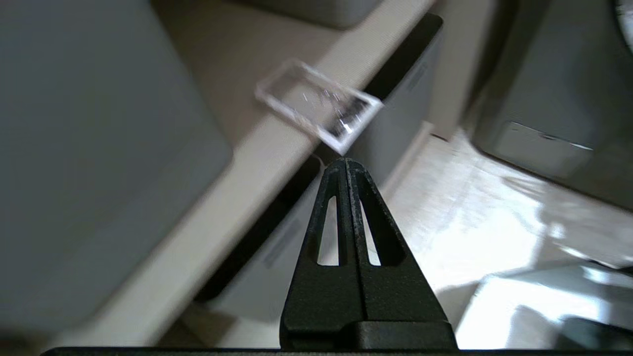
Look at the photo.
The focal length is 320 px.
Q: From the camera's point of view, is the spot at [610, 254] or the spot at [264, 182] farther away?
1) the spot at [610, 254]
2) the spot at [264, 182]
A: 1
Q: At what distance from the camera does the spot at [280, 79] appear?
1) 758 millimeters
2) 1360 millimeters
3) 236 millimeters
4) 423 millimeters
A: 4
Q: Compute the depth of the spot at [88, 255] in camera coordinates.
1) 439 millimeters
2) 778 millimeters
3) 247 millimeters
A: 3
